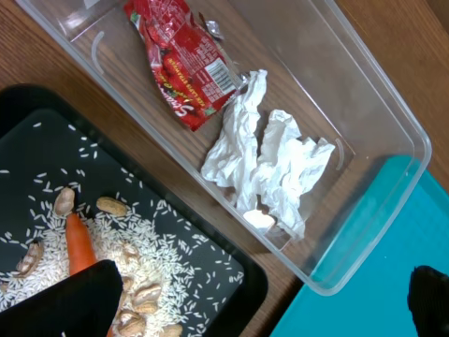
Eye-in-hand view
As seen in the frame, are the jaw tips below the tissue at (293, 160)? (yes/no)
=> Yes
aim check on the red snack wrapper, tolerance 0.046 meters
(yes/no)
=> No
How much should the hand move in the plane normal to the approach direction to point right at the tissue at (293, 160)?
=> Right: 0.029 meters; down: 0.061 meters
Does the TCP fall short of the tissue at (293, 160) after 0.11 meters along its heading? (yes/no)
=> Yes
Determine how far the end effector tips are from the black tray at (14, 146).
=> 0.260 meters
